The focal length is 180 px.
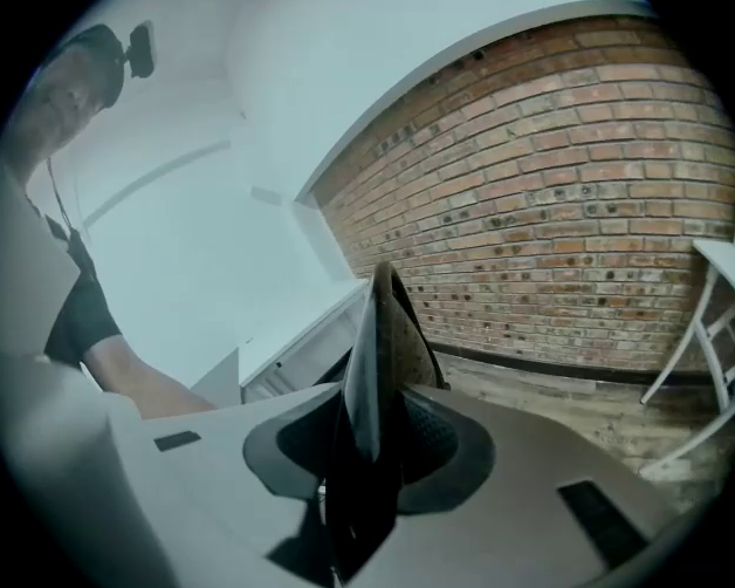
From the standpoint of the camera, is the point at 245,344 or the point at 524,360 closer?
the point at 524,360

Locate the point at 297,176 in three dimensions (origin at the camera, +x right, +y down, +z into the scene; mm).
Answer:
(-421, -710, 916)

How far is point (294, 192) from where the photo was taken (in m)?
1.034

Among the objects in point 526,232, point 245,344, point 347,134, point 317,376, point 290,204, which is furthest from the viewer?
point 317,376

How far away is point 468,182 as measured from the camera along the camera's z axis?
52.5cm

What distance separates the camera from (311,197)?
1.180 metres

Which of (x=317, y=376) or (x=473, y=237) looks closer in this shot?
(x=473, y=237)

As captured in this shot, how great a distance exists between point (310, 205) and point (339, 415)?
53.85 inches

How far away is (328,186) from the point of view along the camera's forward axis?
1.019m

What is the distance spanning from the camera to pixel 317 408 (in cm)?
7.4

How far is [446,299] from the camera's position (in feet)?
2.987

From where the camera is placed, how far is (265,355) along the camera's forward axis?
721 mm

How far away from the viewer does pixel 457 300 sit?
86.6cm

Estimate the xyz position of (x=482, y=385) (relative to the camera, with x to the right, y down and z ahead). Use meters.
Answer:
(0.646, 0.516, 0.819)

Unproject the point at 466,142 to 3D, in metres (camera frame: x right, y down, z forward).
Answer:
(0.334, -0.519, 0.445)

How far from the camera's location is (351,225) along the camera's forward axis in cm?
109.5

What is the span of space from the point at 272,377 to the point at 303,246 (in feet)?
3.171

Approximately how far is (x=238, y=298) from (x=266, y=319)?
22.8 cm

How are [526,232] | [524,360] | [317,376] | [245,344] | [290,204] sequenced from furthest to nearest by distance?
1. [317,376]
2. [290,204]
3. [245,344]
4. [524,360]
5. [526,232]

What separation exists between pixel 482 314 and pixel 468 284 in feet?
0.606

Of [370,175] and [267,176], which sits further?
[267,176]

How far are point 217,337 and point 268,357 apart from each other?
0.570 meters

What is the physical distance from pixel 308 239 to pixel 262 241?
1.031ft
